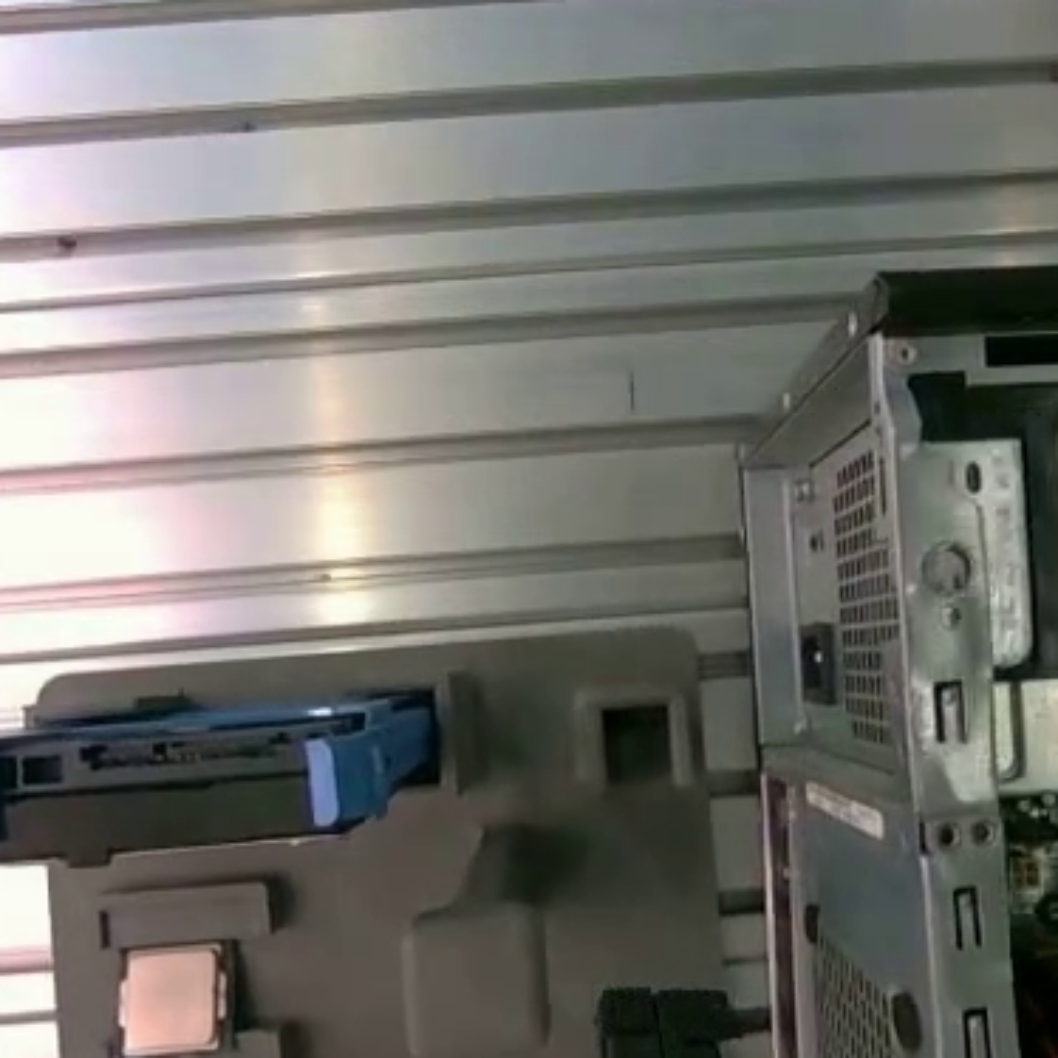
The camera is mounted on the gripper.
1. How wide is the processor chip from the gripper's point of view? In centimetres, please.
3.4 cm.
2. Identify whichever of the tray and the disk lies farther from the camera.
The tray.
